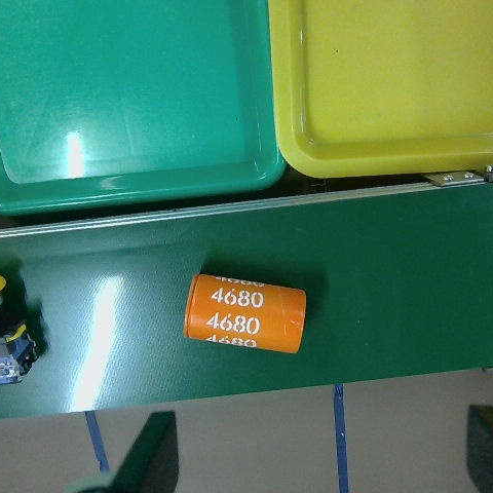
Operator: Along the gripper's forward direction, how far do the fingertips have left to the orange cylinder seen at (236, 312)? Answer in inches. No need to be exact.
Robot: approximately 7 in
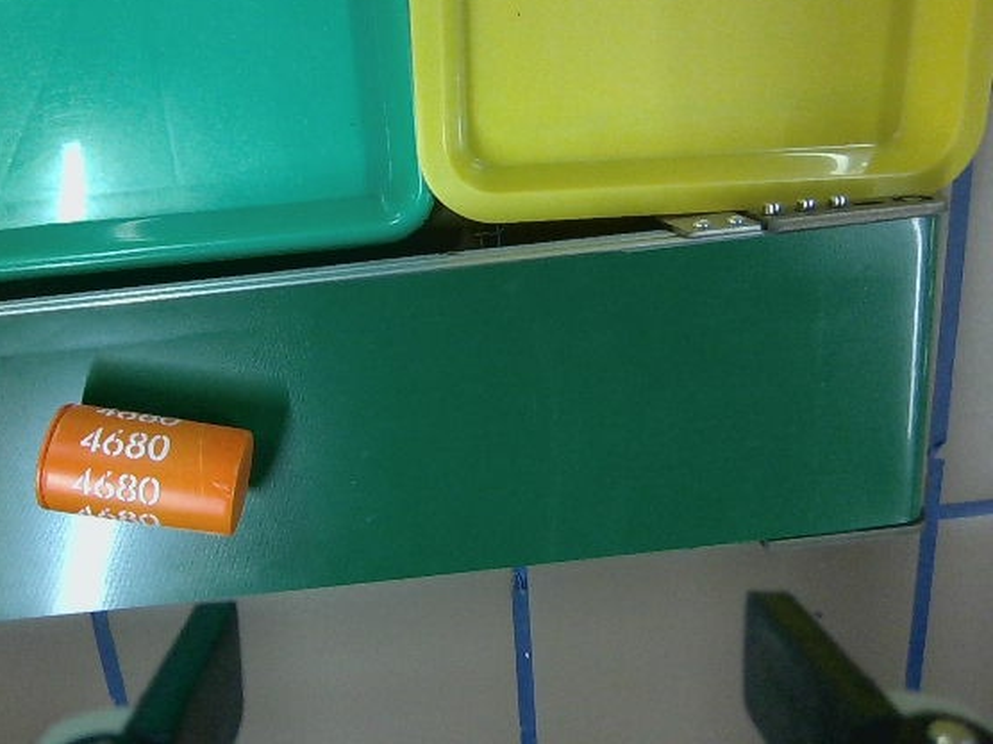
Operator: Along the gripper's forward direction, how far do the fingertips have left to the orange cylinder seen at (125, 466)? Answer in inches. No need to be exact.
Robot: approximately 7 in
